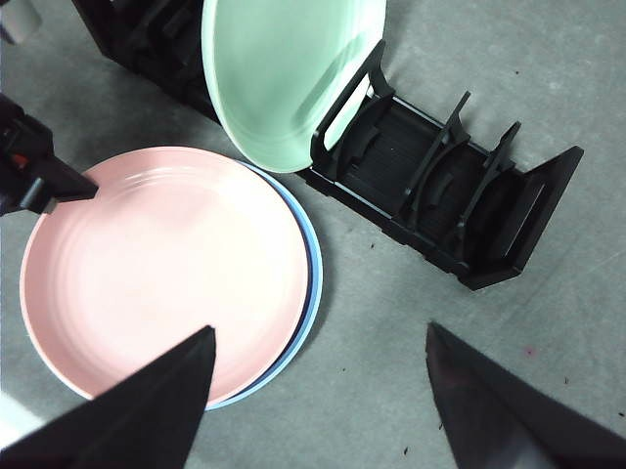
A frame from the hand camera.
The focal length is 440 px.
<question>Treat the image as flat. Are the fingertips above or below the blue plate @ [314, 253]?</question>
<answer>below</answer>
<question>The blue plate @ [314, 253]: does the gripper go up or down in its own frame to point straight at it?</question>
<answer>down</answer>
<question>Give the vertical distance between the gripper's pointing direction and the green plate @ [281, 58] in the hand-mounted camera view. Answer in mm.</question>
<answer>up by 75 millimeters</answer>
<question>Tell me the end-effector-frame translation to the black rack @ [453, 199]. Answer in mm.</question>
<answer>right by 119 millimeters / down by 44 millimeters / forward by 277 millimeters</answer>
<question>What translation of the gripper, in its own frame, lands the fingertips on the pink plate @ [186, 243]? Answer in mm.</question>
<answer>left by 113 millimeters / down by 70 millimeters / forward by 238 millimeters</answer>
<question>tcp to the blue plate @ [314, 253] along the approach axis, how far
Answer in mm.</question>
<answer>228 millimeters</answer>
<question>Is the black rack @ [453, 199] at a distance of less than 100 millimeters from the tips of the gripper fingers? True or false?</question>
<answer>false</answer>
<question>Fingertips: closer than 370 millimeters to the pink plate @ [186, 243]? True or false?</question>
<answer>true</answer>
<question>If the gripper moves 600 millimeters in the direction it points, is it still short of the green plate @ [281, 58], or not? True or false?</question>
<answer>false</answer>
